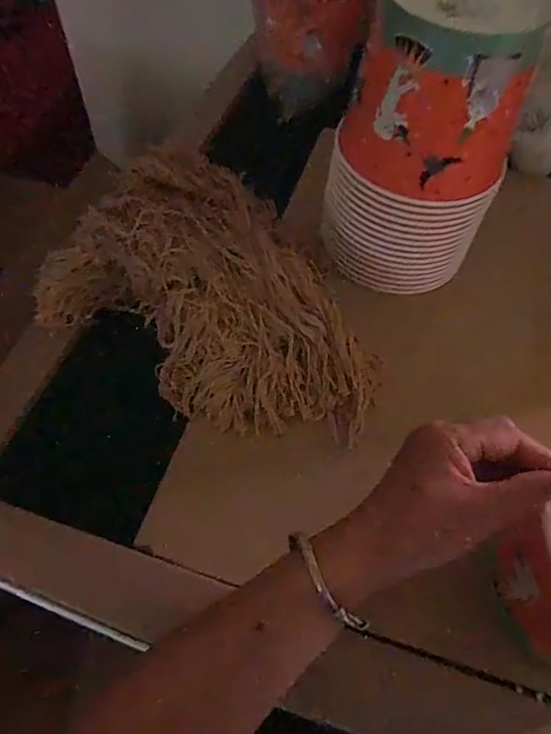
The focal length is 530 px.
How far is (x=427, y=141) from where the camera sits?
424mm

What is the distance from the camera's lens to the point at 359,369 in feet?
1.581

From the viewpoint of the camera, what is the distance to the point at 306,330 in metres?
0.477

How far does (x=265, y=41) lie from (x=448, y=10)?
37.4cm

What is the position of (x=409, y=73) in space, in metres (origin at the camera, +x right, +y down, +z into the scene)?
(0.101, -0.221, 0.396)

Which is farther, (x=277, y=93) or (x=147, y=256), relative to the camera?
(x=277, y=93)

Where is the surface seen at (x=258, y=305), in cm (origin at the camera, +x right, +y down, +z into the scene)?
(-1.5, -5.5, 47.3)

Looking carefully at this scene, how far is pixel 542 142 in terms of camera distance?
2.184 ft

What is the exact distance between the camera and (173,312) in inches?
18.48

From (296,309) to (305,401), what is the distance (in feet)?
0.277

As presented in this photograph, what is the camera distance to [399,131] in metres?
0.429

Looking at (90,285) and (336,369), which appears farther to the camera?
(90,285)

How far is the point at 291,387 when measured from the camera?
0.469 meters

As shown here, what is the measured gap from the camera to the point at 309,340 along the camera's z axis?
475 millimetres

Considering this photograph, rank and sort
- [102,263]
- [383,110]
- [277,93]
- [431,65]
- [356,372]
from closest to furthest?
[431,65] < [383,110] < [356,372] < [102,263] < [277,93]

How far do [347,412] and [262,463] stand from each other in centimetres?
8.8

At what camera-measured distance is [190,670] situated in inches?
14.08

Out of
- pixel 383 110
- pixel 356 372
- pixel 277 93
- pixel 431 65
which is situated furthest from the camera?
pixel 277 93

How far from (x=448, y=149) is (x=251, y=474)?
1.023 ft

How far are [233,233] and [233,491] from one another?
0.244 m

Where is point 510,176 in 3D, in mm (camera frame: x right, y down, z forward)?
(316, -256, 706)

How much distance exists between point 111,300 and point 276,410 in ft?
0.681
